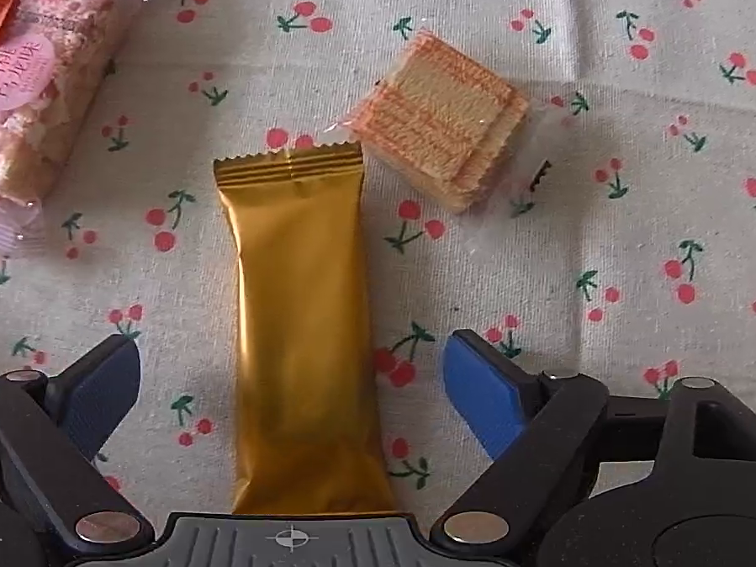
- If you start at the wafer and move toward the gold bar in the picture, do you go down or up?
- down
- Would a person carrying the wafer over to the gold bar have to move it toward the right or the left side of the photo?
- left
- If the fingers spread to 0.02 m, is the wafer too wide for them?
- yes
